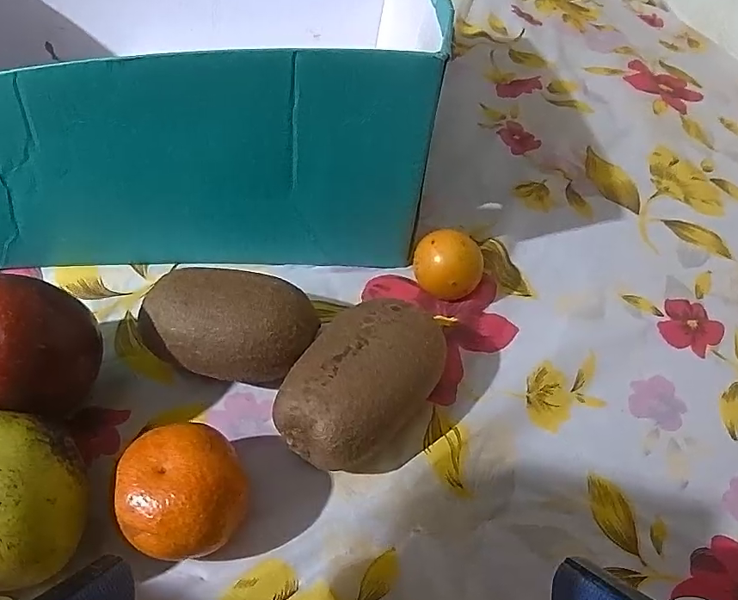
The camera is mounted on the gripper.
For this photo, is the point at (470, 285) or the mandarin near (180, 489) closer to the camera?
mandarin near (180, 489)
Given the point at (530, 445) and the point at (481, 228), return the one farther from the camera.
point at (481, 228)
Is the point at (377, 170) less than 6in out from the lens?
No
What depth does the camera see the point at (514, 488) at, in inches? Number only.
8.9
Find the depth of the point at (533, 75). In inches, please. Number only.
17.0
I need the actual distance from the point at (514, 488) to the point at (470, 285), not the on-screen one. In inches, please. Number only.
3.5
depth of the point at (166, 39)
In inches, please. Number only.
15.5
